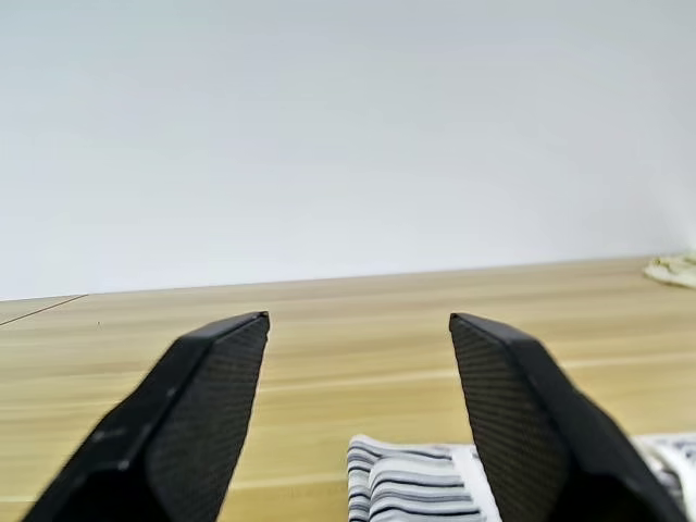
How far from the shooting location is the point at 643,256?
0.63m

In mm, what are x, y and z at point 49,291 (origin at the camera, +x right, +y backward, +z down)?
(-528, -570, 18)

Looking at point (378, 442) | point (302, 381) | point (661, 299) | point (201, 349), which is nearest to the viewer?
point (201, 349)

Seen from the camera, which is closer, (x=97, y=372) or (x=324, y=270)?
(x=97, y=372)

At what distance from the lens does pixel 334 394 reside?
0.948 ft

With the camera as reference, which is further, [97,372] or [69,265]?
[69,265]

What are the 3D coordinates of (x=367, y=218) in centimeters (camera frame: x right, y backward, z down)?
(2.3, -55.1, -10.7)

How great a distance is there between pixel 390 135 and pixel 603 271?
16.94 inches

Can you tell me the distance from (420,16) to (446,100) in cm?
12.2

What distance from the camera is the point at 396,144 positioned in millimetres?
523

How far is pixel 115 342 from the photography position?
0.42m

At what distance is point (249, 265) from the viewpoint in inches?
22.21

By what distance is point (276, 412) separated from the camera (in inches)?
10.66

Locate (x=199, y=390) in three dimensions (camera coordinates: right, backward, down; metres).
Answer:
(-0.029, -0.062, 0.021)

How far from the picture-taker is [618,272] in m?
0.56

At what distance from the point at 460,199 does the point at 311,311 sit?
0.32 meters

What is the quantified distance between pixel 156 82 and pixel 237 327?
580 millimetres

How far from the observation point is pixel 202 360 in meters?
0.07

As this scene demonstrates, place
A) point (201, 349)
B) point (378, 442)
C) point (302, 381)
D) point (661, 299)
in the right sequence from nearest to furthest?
point (201, 349) < point (378, 442) < point (302, 381) < point (661, 299)

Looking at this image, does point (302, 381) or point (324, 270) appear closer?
point (302, 381)

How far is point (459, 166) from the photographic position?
54.5cm

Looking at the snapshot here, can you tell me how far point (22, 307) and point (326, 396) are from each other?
613 millimetres

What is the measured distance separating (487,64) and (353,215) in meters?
0.31
